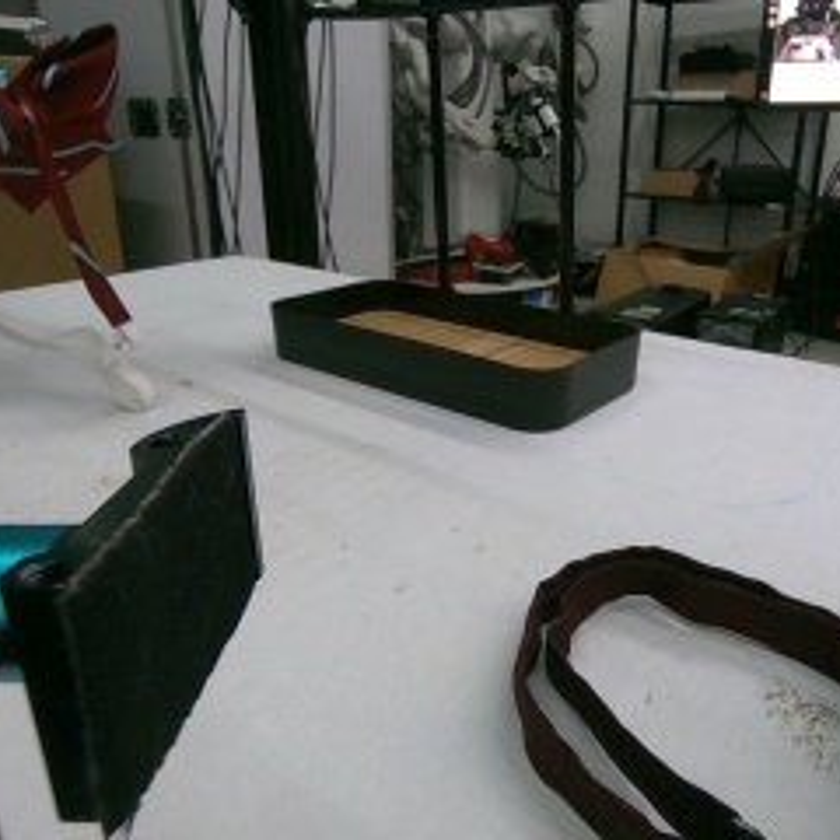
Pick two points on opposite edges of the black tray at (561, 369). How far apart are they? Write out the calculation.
Actual size ≈ 19.9 cm
Opposite edges: (275, 317), (628, 388)
Size in the image = √((628 - 275)² + (388 - 317)²) = 360 px
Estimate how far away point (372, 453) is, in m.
0.318
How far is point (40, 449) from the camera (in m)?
0.320
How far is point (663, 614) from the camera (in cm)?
21.9
